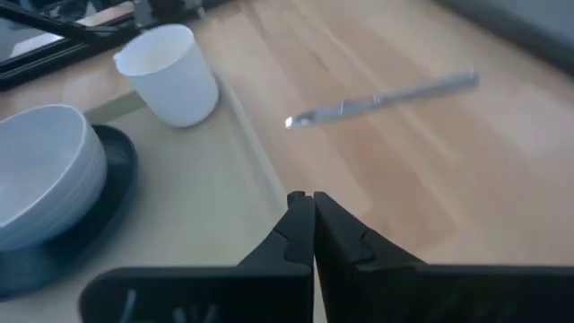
Question: If you stood opposite the camera facing the lens, which side is the cup on, right or left?
Answer: right

Question: If the image is split into two equal columns numbered 0 and 1 from the right, which holds the cup, column 0 or column 1?
Answer: column 1

